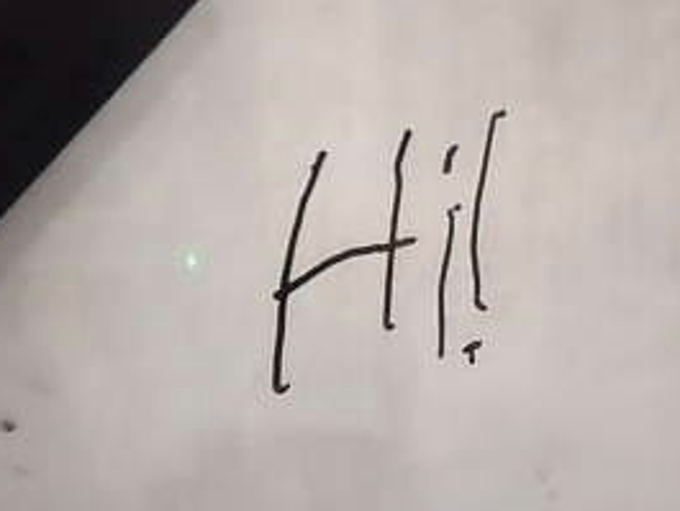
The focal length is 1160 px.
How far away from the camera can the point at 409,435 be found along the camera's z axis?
424 mm

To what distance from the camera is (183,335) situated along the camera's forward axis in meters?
0.36

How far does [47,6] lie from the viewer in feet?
0.94

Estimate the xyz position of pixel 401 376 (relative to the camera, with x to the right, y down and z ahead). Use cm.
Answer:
(2.2, 4.3, 41.5)

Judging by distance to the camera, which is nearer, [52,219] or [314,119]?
[52,219]

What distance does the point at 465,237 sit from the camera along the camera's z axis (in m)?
0.42

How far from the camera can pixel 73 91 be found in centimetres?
29.6

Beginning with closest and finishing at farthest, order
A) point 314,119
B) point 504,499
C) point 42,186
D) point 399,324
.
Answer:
1. point 42,186
2. point 314,119
3. point 399,324
4. point 504,499

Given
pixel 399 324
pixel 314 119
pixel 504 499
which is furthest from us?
pixel 504 499

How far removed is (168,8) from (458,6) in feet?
0.41

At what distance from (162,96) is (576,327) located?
0.21m

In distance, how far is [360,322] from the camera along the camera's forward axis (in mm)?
400

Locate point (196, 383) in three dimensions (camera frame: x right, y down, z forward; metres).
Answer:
(-0.045, 0.040, 0.366)

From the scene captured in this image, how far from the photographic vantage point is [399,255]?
40.3 centimetres

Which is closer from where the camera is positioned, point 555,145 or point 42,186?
point 42,186

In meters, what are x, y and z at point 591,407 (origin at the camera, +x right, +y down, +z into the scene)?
(0.105, 0.063, 0.481)

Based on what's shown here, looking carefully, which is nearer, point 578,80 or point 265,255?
point 265,255

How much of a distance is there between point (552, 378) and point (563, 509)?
0.199 ft

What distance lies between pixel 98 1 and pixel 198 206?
0.08 m

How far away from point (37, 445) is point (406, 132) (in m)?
0.15

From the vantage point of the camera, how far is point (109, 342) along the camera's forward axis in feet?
1.13

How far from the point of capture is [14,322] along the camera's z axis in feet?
1.07
